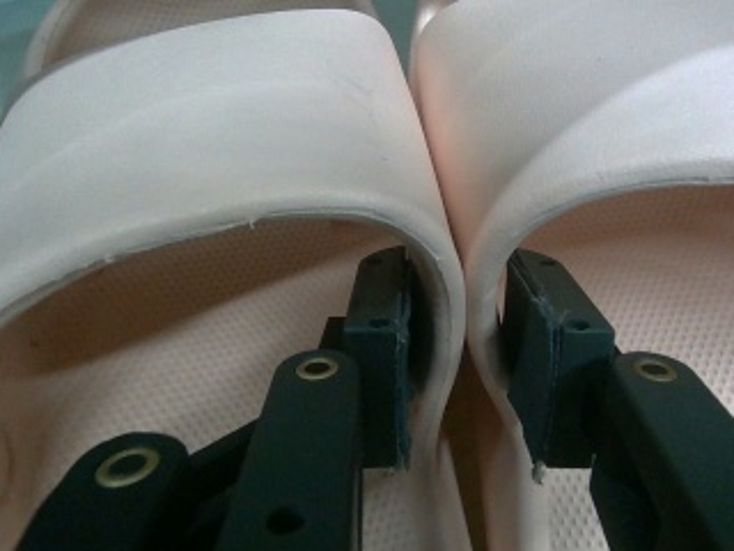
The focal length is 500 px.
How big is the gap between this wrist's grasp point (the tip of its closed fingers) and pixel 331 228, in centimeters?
6.6

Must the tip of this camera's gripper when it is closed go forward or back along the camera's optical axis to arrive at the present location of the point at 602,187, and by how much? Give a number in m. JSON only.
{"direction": "back", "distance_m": 0.031}

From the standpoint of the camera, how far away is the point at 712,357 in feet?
0.441

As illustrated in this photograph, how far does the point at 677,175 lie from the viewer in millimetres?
80

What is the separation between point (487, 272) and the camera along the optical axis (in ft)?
0.303

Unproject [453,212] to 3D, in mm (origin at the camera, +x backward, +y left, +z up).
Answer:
(-110, -19, 14)

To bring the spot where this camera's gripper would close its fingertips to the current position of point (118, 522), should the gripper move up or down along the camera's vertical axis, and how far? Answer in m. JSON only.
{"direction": "down", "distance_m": 0.018}

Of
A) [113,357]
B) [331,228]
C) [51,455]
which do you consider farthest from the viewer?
[331,228]

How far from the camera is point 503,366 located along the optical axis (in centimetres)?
9.6

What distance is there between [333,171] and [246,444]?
47mm

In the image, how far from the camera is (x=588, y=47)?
0.105 m

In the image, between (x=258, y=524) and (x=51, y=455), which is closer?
(x=258, y=524)

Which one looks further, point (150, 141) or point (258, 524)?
point (150, 141)

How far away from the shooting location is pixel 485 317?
9.5 centimetres

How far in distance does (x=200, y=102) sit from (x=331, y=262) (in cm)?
7.3

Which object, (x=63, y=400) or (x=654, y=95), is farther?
(x=63, y=400)

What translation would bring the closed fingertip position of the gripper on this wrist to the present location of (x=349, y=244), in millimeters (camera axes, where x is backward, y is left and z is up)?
(-55, 25, 18)

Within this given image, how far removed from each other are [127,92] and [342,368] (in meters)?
0.081

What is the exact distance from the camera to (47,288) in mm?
84

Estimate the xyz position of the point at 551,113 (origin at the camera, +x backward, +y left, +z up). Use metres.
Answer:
(-0.095, -0.037, 0.032)

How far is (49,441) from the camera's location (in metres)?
0.120

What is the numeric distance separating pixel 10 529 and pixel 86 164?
0.238 feet

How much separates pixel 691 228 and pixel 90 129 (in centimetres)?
17.3

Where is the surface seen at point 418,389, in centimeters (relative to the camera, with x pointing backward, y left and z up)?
(-9.8, -1.0, -2.2)

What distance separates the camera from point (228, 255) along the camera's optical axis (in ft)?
0.530

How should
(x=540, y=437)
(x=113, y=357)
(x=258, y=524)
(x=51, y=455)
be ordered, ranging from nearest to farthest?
(x=258, y=524) → (x=540, y=437) → (x=51, y=455) → (x=113, y=357)
